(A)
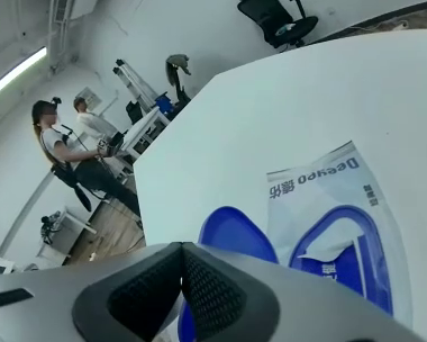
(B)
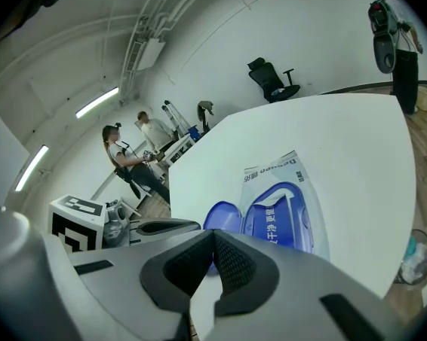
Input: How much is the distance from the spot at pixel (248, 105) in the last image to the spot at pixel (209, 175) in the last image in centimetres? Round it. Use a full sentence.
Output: Taking depth into account, the spot at pixel (248, 105) in the last image and the spot at pixel (209, 175) in the last image are 262 centimetres apart.
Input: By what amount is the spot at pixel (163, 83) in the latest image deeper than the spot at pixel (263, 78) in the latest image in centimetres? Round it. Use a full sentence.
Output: Relative to the spot at pixel (263, 78) in the latest image, the spot at pixel (163, 83) in the latest image is further back by 107 centimetres.
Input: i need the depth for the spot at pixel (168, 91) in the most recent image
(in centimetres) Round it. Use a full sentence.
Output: The spot at pixel (168, 91) in the most recent image is at a depth of 283 centimetres.
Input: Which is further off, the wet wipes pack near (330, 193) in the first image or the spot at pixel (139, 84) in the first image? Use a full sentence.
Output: Out of the wet wipes pack near (330, 193) in the first image and the spot at pixel (139, 84) in the first image, the one further from the camera is the spot at pixel (139, 84) in the first image.
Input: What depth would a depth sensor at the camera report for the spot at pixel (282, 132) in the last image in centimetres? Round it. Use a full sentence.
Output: The scene depth at the spot at pixel (282, 132) in the last image is 27 centimetres.
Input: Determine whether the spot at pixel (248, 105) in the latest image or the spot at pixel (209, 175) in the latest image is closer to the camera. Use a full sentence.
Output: In the comparison between the spot at pixel (248, 105) in the latest image and the spot at pixel (209, 175) in the latest image, the closer to the camera is the spot at pixel (209, 175) in the latest image.
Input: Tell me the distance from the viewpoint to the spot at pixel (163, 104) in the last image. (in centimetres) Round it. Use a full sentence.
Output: The estimated depth of the spot at pixel (163, 104) in the last image from the camera is 326 centimetres.
